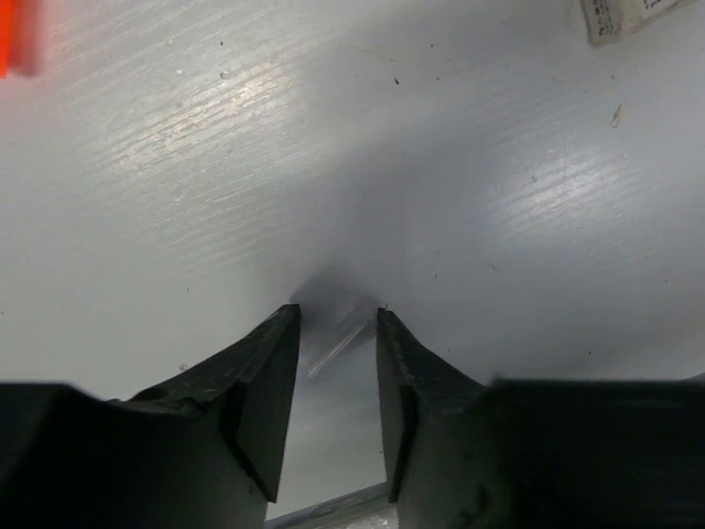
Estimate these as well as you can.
depth from camera for the spot at pixel (598, 32)
[inches] Just the number.
Answer:
4.6
how far the spot at pixel (534, 463) from the spot at pixel (508, 289)
[inches] Just the number.
Answer:
5.0
Which of these two is further from the camera: the spot at pixel (508, 289), the spot at pixel (548, 87)?
Answer:
spot at pixel (508, 289)
From the camera, how far is the spot at pixel (668, 339)? [inches] Just the number.
Answer:
6.3
Which is the more distant of the spot at pixel (239, 164) and the spot at pixel (534, 463)?
Answer:
spot at pixel (239, 164)
